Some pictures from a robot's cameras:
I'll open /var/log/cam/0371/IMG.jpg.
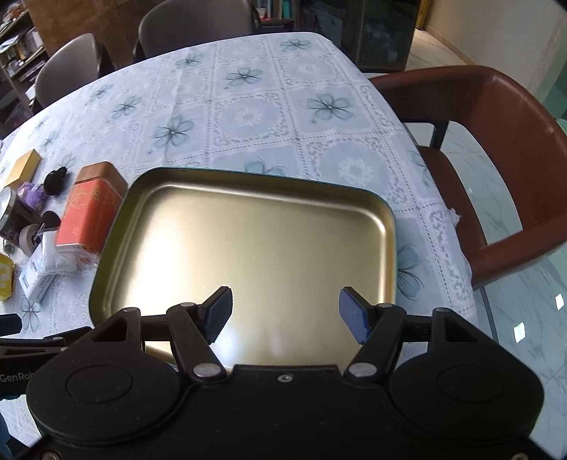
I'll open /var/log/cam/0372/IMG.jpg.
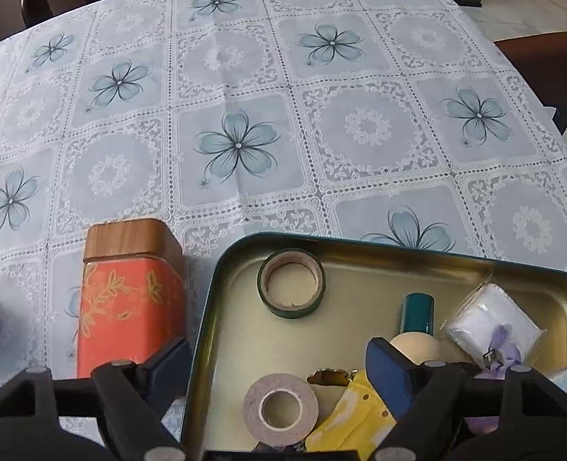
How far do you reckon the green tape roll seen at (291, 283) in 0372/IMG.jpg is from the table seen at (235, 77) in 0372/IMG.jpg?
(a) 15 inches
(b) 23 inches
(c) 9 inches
(c) 9 inches
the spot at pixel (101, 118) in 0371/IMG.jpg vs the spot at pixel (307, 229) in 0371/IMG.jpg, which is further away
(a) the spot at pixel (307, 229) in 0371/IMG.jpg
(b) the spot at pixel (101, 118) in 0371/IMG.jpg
(b) the spot at pixel (101, 118) in 0371/IMG.jpg
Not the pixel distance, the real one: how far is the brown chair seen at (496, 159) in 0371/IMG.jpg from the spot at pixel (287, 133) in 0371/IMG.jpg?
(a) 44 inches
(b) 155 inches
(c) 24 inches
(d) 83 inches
(c) 24 inches
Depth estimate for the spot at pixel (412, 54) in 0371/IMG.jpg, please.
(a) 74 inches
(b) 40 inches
(a) 74 inches
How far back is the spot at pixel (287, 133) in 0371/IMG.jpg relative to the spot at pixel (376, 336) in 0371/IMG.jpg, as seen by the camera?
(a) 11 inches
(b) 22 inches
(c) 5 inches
(a) 11 inches
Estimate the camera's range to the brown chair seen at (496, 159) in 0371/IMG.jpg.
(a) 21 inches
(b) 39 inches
(a) 21 inches
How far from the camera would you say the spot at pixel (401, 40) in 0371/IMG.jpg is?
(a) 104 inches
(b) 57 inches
(b) 57 inches
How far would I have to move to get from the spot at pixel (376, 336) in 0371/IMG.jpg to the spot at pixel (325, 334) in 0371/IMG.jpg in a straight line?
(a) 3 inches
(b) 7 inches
(b) 7 inches
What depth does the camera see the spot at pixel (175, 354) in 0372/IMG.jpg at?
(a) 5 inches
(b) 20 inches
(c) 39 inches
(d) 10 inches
(a) 5 inches
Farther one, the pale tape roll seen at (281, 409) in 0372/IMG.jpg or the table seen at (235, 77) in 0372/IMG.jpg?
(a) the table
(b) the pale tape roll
(a) the table
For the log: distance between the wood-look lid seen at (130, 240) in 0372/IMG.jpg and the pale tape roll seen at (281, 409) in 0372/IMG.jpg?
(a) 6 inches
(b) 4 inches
(a) 6 inches
